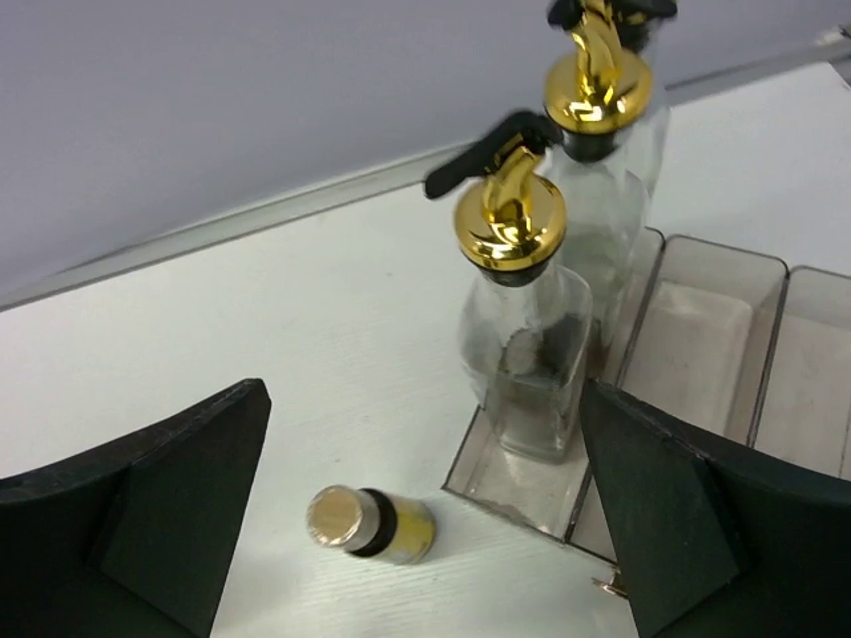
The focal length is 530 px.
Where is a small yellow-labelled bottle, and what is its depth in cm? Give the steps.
Pixel: (370, 524)
Endpoints: (361, 557), (380, 491)
Size in pixels = √((380 - 361)² + (557 - 491)²) = 69 px
True size ≈ 3.4 cm
Depth = focal length · true size / size in pixels = 530 · 3.4 / 69 = 26.1 cm
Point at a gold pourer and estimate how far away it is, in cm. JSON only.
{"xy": [512, 213], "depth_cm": 15.2}
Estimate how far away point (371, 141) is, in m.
0.503
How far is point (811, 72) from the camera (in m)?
0.467
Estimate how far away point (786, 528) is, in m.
0.062
